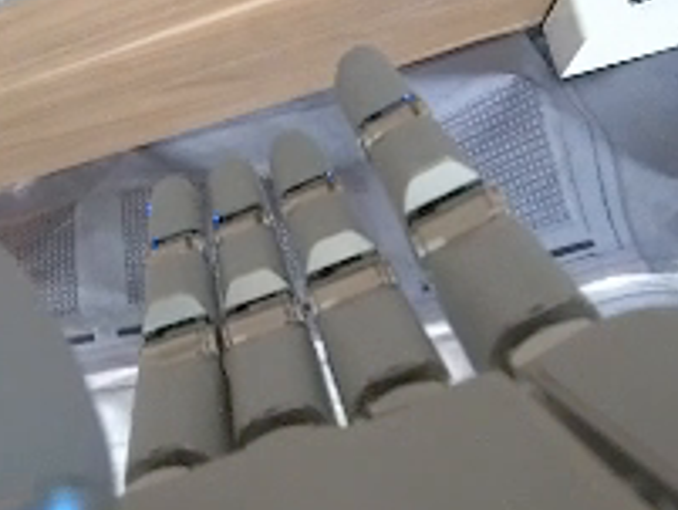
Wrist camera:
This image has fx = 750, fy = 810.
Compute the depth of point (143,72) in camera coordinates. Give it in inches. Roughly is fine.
20 in
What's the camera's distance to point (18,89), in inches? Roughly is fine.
19 in
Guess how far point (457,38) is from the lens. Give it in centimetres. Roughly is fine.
62 cm
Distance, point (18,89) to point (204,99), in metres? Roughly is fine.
0.16 m
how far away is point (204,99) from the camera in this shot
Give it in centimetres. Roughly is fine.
59 cm
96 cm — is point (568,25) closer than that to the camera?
yes
